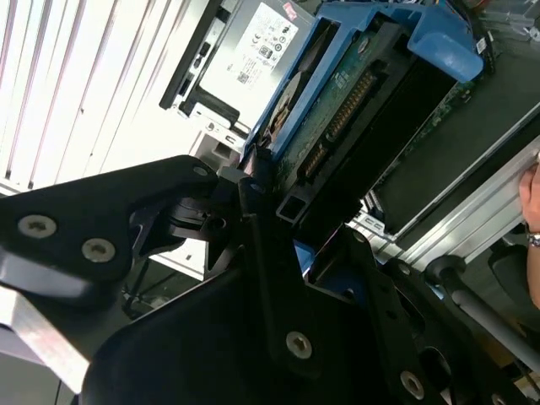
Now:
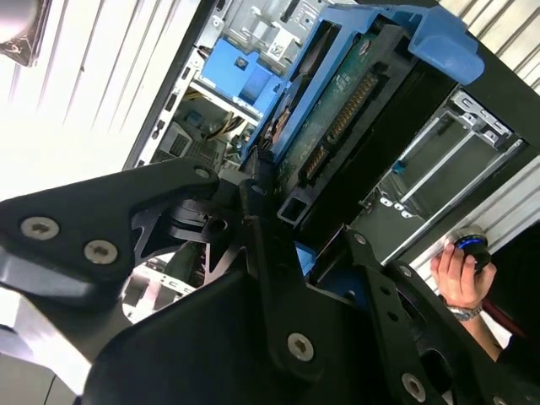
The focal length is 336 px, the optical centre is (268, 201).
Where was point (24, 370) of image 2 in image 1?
hidden
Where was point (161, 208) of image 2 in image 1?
on the gripper
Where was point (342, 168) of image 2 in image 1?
moved
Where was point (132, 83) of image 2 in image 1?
out of view
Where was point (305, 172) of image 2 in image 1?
moved
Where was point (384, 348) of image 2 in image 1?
on the gripper
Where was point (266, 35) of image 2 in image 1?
out of view
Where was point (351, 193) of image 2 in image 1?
moved
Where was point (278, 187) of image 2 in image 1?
moved
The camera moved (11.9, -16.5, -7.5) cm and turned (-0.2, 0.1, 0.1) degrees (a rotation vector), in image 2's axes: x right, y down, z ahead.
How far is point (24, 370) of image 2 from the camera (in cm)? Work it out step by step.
Same point in image 1: hidden, so can't triangulate
Depth: about 131.9 cm
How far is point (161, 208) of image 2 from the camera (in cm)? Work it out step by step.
Same point in image 1: it moves with the camera, so can't triangulate
Depth: about 9.3 cm
